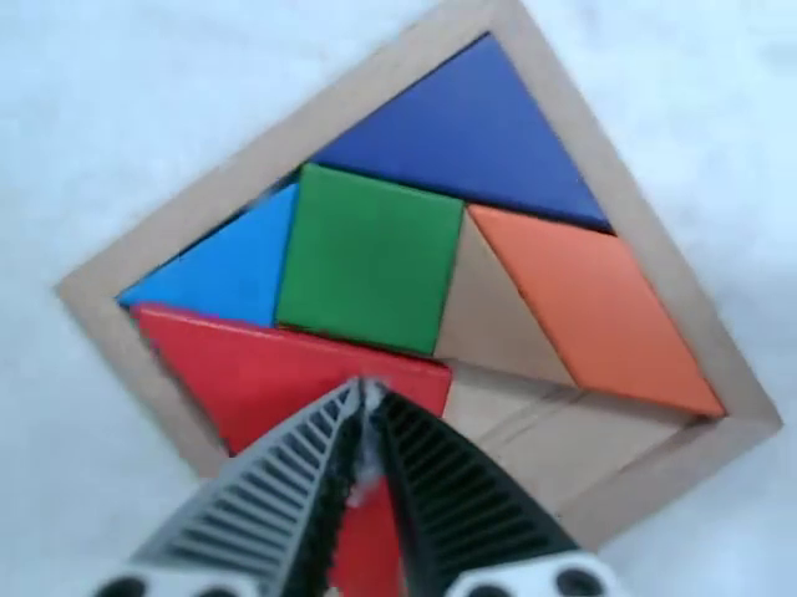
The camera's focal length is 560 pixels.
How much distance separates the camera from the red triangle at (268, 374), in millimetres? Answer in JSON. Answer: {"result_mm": 121}
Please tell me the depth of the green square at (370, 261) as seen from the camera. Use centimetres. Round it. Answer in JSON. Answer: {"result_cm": 12}
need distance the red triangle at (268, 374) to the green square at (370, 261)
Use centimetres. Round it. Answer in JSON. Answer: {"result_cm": 3}
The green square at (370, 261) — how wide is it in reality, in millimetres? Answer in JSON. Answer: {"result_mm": 34}
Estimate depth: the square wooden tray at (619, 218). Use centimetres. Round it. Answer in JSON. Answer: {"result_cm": 12}
